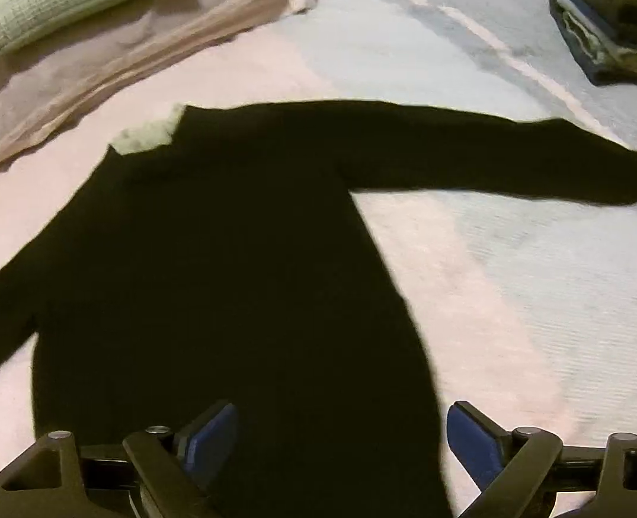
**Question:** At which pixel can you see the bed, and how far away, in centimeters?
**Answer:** <610, 278>, 35 cm

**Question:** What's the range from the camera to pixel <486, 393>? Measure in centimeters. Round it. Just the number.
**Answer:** 32

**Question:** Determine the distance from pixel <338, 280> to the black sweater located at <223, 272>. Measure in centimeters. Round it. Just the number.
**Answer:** 11

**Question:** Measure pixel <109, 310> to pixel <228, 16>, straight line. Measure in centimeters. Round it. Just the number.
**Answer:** 51

